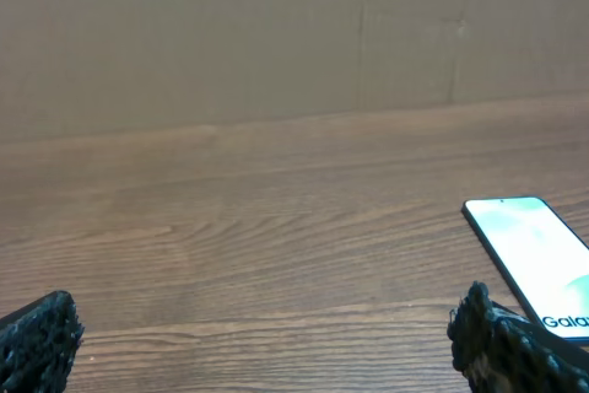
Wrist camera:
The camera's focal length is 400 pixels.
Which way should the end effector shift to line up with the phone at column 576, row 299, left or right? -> right
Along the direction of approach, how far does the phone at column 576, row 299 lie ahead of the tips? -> roughly 0.143 meters
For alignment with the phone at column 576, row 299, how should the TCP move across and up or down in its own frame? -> 0.217 meters right, 0.133 meters down
